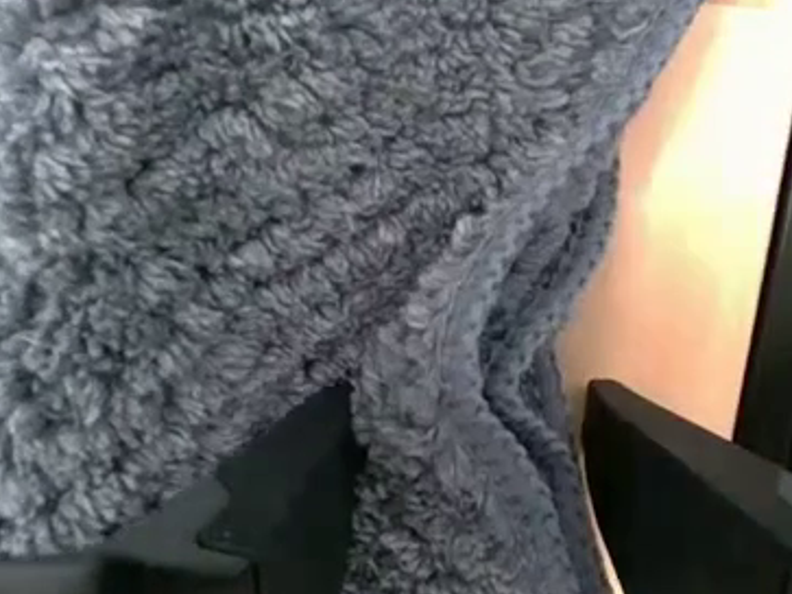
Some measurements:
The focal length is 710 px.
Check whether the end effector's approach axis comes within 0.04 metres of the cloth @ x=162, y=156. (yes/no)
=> No
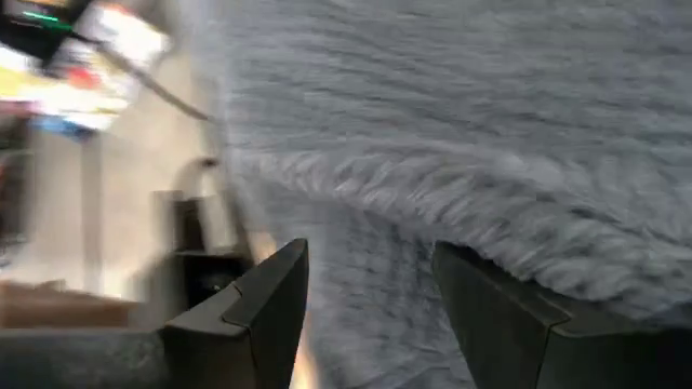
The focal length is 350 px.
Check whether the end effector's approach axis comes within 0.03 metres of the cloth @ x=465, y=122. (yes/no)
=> No
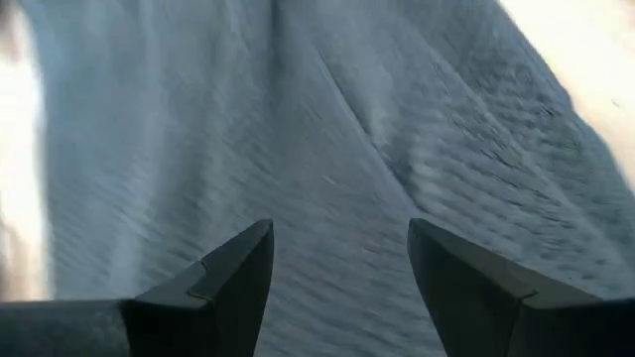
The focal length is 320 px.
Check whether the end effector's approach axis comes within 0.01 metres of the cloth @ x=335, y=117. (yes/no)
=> No
